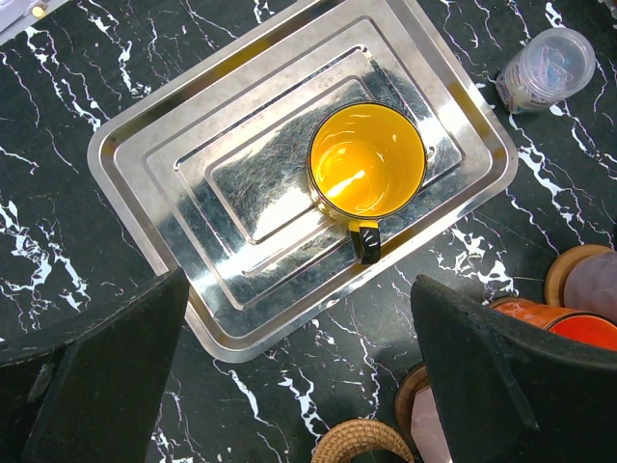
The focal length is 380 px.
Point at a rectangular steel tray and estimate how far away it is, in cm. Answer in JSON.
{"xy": [198, 166], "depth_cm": 36.2}
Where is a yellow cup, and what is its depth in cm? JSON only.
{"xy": [367, 153], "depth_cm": 35.4}
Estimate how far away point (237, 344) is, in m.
0.35
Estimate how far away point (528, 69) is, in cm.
32.2
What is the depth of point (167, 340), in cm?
12.9
